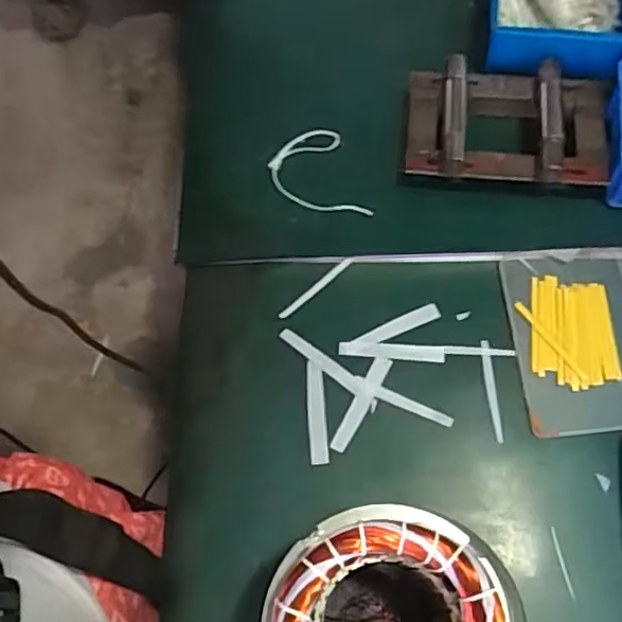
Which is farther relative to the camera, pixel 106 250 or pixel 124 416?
pixel 106 250

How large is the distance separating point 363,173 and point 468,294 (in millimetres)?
167

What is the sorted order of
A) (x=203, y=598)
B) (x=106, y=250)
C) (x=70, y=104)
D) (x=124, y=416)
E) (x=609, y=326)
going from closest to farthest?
(x=203, y=598) < (x=609, y=326) < (x=124, y=416) < (x=106, y=250) < (x=70, y=104)

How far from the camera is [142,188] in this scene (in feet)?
5.51

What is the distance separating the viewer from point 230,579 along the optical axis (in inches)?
20.65

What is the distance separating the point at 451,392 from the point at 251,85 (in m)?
1.42

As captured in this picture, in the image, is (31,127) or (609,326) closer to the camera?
(609,326)

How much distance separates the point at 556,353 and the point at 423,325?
12.6 centimetres

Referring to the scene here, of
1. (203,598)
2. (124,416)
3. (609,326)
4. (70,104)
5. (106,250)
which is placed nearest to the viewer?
(203,598)

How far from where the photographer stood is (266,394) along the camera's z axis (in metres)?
0.59

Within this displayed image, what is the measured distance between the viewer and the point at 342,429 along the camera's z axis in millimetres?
567

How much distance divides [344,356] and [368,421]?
67 millimetres

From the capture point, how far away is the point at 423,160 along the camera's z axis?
64.5 cm

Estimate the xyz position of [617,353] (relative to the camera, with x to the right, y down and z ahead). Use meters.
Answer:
(0.284, 0.039, 0.570)

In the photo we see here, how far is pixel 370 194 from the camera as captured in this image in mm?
655

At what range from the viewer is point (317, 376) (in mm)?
593

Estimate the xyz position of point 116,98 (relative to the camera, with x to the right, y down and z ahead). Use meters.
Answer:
(-0.538, -0.587, 1.870)

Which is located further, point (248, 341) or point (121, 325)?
point (121, 325)

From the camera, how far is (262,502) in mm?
552

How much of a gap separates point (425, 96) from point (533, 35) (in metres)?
0.12

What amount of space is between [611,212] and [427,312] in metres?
0.21

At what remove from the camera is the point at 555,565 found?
516 millimetres

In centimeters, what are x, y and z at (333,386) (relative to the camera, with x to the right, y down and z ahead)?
(2.1, 7.1, 58.9)
